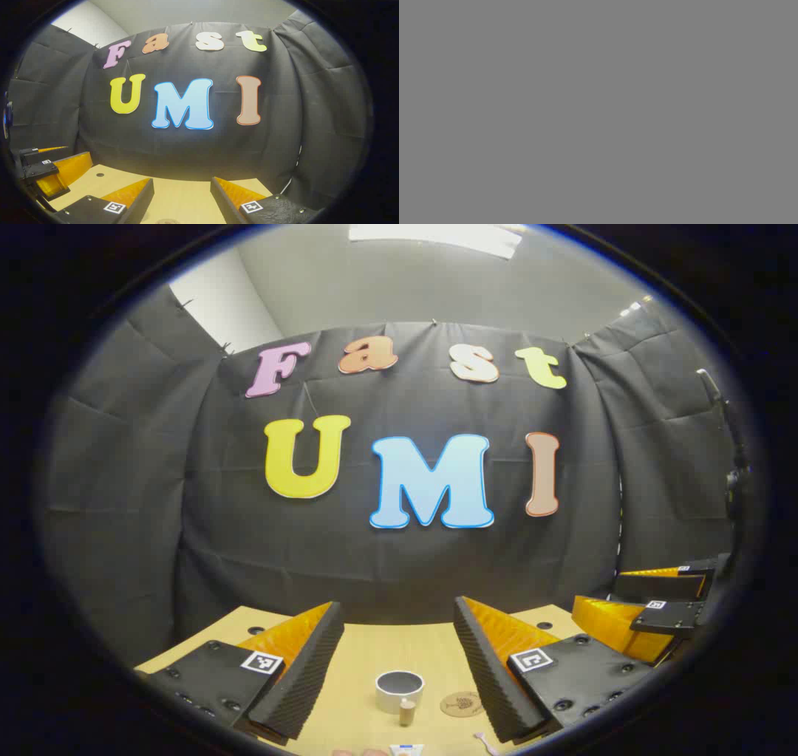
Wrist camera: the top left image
Depth check: which is nearer the camera, the spot at pixel x=102, y=130 or the desktop located at x=184, y=197?
Answer:
Of the spot at pixel x=102, y=130 and the desktop located at x=184, y=197, the shallower in depth is the desktop located at x=184, y=197.
I want to know how far the spot at pixel x=232, y=43 is from the camera. Give it in inches.
Answer:
The depth of the spot at pixel x=232, y=43 is 28.1 in.
Say the depth of the spot at pixel x=136, y=129. Give it in inches.
Answer:
The spot at pixel x=136, y=129 sits 26.8 in from the camera.
Depth estimate for the spot at pixel x=132, y=150, please. Give it in inches.
Answer:
By my estimate, the spot at pixel x=132, y=150 is 25.9 in from the camera.
Distance of the desktop located at x=184, y=197 relative to the spot at pixel x=156, y=143? Give it in inches.
Answer:
Straight-line distance, the spot at pixel x=156, y=143 to the desktop located at x=184, y=197: 14.9 in.
The spot at pixel x=232, y=43 is how far from the spot at pixel x=102, y=130? Give it in inches.
Answer:
The spot at pixel x=232, y=43 lies at a distance from the spot at pixel x=102, y=130 of about 46.1 in.
What's the range from the camera to the spot at pixel x=137, y=79? Give it in inches.
Answer:
The z-distance from the camera to the spot at pixel x=137, y=79 is 28.5 in.
